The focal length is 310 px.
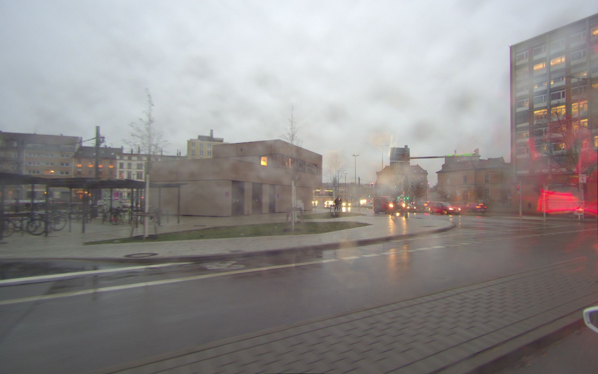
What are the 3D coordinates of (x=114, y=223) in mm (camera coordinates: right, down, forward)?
(-10804, 1899, 17760)

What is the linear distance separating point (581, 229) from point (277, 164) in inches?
1075

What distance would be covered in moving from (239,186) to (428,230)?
17.4 metres

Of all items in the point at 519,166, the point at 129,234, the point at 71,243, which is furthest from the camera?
the point at 519,166

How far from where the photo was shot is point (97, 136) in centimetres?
2481

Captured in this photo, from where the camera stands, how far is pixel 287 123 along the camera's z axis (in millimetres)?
14813

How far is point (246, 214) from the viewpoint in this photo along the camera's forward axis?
24.7 meters

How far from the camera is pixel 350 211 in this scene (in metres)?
31.0

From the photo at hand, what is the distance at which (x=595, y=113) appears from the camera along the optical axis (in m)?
12.1

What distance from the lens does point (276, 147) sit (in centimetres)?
3273

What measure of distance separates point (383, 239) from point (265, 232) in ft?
16.5

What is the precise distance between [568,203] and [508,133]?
5792cm

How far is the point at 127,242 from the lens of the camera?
407 inches

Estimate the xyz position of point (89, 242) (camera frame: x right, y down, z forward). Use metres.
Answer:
(-7.21, 1.75, 10.42)

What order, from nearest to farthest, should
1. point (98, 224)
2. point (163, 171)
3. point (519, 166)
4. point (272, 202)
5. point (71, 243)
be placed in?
point (71, 243)
point (98, 224)
point (163, 171)
point (272, 202)
point (519, 166)

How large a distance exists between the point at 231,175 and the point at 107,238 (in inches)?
540

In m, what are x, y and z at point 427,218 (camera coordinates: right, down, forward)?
(8.56, 1.91, 20.85)

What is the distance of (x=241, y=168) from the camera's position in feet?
87.3

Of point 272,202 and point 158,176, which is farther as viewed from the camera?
point 272,202

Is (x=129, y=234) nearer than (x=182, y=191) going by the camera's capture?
Yes

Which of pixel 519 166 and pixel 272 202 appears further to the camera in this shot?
pixel 519 166

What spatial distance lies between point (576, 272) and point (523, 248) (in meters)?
23.8

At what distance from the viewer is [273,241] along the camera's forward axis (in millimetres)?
9900
